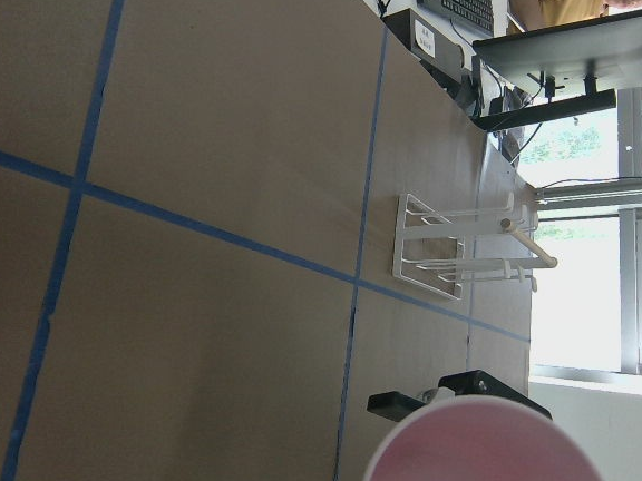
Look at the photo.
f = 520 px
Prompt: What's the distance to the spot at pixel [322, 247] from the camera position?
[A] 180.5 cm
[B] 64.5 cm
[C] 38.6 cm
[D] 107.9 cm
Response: B

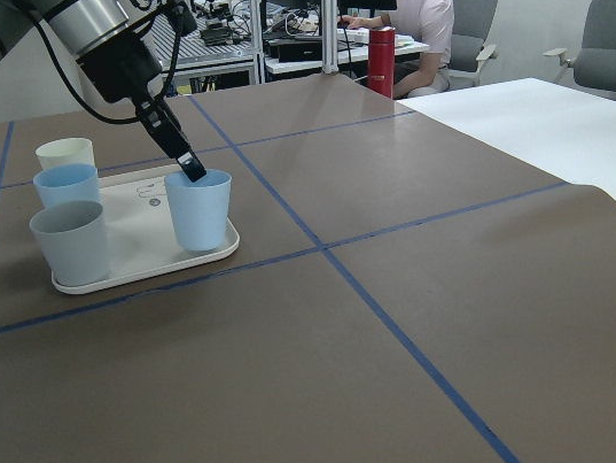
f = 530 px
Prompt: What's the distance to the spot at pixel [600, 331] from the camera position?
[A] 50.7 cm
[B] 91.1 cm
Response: A

